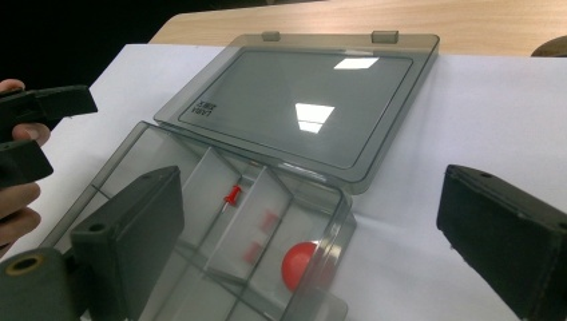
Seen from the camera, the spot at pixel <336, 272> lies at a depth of 15.8 centimetres.
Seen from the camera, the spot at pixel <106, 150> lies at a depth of 32.6 centimetres.
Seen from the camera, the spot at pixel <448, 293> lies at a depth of 13.3 centimetres.
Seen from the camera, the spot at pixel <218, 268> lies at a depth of 15.2 centimetres.
